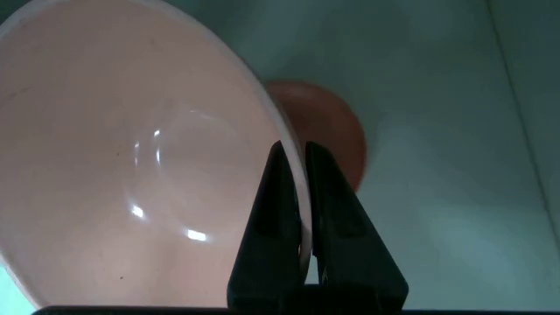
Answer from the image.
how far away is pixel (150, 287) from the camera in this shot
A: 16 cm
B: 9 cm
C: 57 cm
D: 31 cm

A

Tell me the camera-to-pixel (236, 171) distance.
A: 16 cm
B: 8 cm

A

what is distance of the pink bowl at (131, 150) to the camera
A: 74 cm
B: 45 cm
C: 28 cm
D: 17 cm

D

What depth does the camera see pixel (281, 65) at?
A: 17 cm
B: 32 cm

B

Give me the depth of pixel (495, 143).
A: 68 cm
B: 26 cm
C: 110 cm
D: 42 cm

B

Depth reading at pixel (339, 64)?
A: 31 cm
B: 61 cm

A

